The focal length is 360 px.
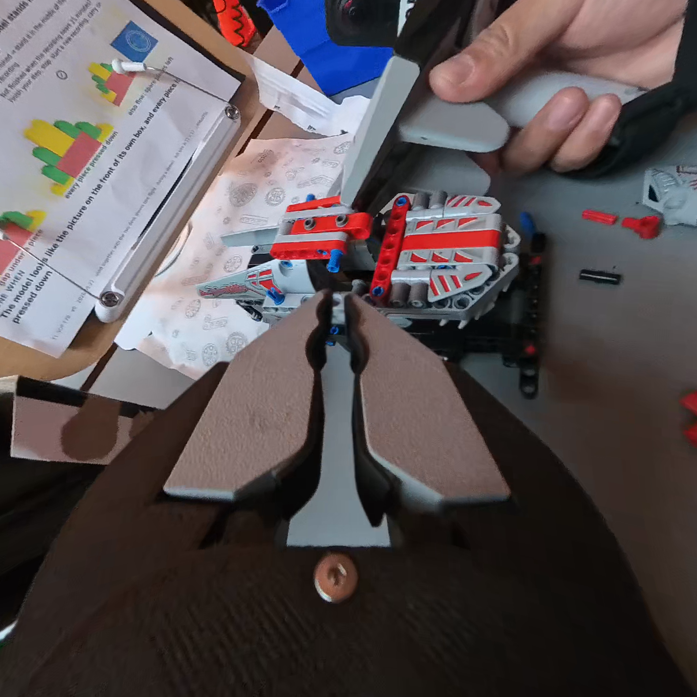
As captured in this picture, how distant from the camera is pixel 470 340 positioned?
0.17 m

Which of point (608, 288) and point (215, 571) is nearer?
point (215, 571)

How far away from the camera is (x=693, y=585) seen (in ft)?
0.41

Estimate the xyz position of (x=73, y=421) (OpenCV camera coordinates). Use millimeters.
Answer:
(-96, 25, 123)

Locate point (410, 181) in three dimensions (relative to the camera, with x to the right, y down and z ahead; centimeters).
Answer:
(3.1, -8.5, 17.6)

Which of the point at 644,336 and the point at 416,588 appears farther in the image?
the point at 644,336

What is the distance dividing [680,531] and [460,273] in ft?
0.39

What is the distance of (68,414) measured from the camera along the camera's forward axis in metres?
0.12

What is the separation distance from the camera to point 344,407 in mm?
216

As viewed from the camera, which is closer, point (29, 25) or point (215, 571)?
point (215, 571)

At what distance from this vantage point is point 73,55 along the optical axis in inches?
10.05

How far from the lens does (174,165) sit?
0.28 metres

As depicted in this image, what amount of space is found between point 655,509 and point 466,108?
0.574 ft

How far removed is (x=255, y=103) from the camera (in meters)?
0.33

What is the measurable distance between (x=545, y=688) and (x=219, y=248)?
1.101ft

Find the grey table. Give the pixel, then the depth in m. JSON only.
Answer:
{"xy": [676, 559], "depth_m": 0.131}

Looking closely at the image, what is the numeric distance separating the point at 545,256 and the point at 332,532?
18.6cm

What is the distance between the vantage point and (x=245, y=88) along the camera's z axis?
32.0 cm
